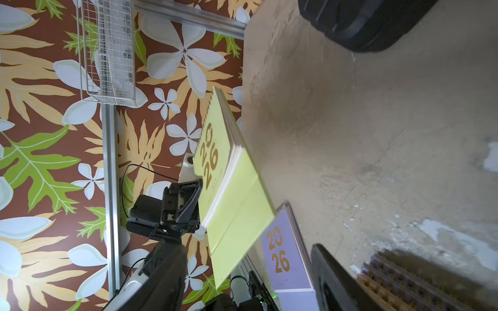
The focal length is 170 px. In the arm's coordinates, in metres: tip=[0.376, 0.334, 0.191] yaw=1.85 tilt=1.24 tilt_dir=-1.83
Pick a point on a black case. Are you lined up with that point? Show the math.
Black case: at (365, 25)
Going straight down, the gripper lands at: (430, 218)
Offset right in the picture ≈ -0.012 m
Offset up in the picture ≈ 0.162 m
Picture right, in the arm's axes = (cos(yaw), sin(yaw)) = (cos(1.85), sin(1.85)) = (-0.276, 0.961)
Picture up, in the arm's axes = (-sin(yaw), cos(yaw)) = (-0.961, -0.276)
Move = offset right × picture right + offset up × picture up = -0.012 × (-0.276, 0.961) + 0.162 × (-0.961, -0.276) = (-0.152, -0.056) m
New position = tip + move = (0.376, 0.334) + (-0.152, -0.056) = (0.224, 0.278) m
Length of the move = √((-0.152)² + (-0.056)²) = 0.162 m
Lined up (within 0.02 m)? 0.162 ≥ 0.02, so no
